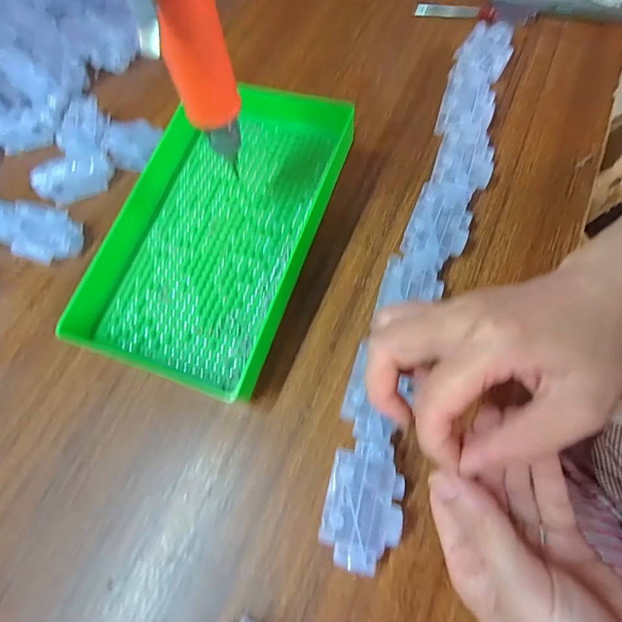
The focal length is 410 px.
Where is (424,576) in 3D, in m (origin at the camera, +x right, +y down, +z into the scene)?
(0.067, 0.156, 0.240)

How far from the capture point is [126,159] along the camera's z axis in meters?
0.40

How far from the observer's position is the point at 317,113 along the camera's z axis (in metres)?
0.33

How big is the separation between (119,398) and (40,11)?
1.570 feet

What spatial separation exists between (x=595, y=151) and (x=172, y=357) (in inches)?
15.33

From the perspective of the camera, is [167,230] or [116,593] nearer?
[116,593]

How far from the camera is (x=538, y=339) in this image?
17.0 cm

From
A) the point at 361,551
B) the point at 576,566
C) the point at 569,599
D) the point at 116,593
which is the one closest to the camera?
the point at 569,599

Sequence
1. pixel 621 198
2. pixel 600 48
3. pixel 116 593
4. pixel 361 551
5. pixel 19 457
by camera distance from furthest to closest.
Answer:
1. pixel 621 198
2. pixel 600 48
3. pixel 19 457
4. pixel 116 593
5. pixel 361 551

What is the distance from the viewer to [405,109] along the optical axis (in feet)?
1.32

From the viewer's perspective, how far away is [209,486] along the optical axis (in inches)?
10.90

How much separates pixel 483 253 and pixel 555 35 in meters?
0.28

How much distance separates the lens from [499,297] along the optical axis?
0.632ft

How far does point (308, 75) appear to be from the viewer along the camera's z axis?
1.532 ft

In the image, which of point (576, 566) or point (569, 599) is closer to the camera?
point (569, 599)

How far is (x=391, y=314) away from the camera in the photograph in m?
0.21

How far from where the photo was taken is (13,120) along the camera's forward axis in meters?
0.43

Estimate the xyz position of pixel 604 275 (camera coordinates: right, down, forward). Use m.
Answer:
(0.137, -0.017, 0.191)

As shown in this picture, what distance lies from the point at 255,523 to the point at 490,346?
7.34 inches

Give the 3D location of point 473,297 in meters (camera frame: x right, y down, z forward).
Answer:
(0.079, -0.006, 0.198)

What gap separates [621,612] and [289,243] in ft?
0.92

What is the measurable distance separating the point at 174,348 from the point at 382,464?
169mm

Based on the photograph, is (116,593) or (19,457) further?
(19,457)
